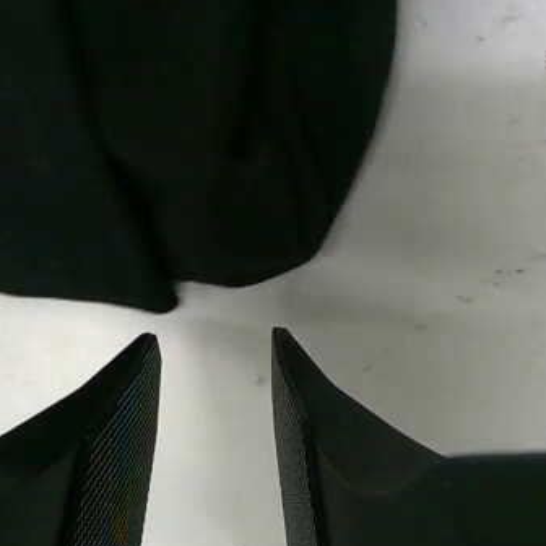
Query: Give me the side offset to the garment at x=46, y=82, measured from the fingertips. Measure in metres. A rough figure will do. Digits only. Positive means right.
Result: -0.04
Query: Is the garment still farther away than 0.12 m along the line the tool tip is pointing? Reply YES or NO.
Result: NO
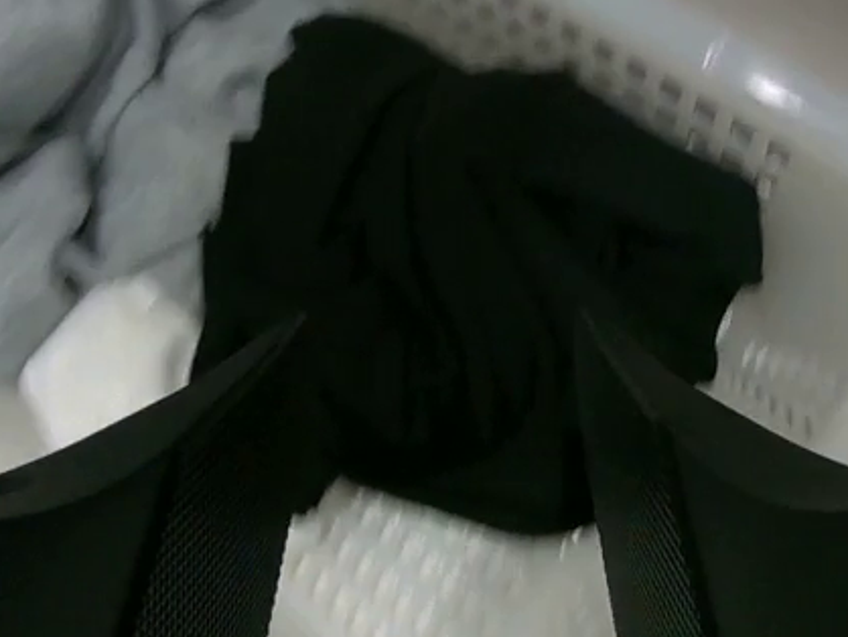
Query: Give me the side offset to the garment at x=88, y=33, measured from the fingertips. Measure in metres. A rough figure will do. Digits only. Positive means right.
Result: -0.14
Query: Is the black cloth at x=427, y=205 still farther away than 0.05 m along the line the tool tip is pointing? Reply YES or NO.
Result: YES
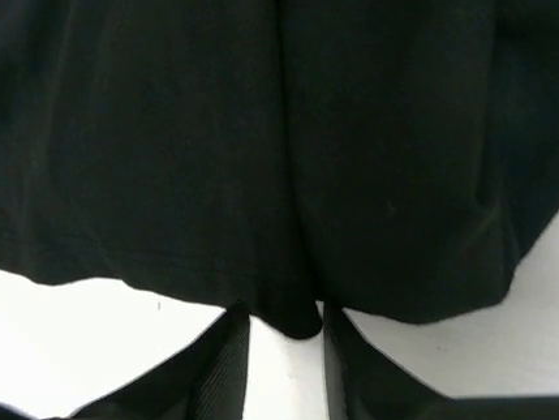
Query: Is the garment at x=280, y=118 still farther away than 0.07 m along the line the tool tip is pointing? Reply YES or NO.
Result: NO
